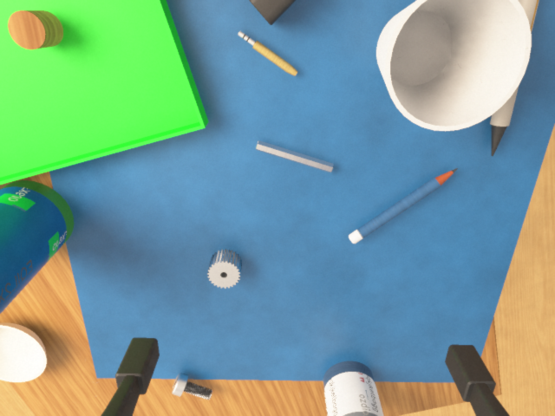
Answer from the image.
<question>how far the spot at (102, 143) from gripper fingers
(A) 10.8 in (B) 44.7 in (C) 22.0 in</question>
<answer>(A) 10.8 in</answer>
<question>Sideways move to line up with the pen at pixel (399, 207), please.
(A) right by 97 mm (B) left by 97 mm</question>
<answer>(A) right by 97 mm</answer>
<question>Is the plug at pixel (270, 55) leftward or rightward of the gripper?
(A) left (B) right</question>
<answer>(A) left</answer>
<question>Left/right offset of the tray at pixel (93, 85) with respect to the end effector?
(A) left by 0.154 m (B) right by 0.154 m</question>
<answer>(A) left by 0.154 m</answer>
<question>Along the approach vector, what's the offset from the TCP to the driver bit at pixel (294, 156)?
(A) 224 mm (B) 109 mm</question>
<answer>(A) 224 mm</answer>
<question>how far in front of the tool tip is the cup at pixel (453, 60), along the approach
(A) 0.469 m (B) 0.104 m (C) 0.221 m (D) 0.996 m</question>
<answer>(C) 0.221 m</answer>
